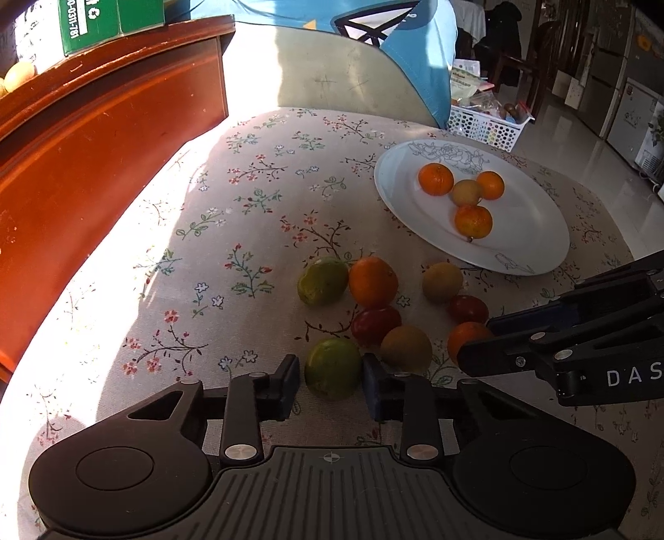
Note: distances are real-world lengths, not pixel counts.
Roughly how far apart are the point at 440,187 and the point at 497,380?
17.0cm

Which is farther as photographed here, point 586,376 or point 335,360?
point 335,360

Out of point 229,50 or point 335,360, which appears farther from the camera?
point 229,50

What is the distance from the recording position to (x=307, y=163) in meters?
0.299

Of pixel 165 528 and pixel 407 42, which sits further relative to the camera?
pixel 407 42

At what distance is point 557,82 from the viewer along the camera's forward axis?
7.501 ft

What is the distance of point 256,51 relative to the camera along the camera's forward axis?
0.331 meters

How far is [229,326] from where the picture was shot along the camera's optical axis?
0.183 metres

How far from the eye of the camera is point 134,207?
0.258 meters

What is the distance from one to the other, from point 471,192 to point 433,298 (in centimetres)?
11.5

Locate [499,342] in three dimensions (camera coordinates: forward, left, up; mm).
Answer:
(127, -77, -26)

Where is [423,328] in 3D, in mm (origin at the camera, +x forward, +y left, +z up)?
(187, -56, -26)

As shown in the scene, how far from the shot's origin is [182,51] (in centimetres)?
24.9

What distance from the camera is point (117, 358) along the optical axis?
0.162 meters

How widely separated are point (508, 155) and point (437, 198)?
0.190 metres

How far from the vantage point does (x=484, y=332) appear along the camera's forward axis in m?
0.154

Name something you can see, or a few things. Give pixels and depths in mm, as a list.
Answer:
- lime (332, 367): 145 mm
- plate (530, 224): 252 mm
- bench (111, 159): 221 mm
- red fruit (375, 324): 170 mm
- brown fruit (406, 348): 150 mm

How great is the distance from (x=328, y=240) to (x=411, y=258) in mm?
63
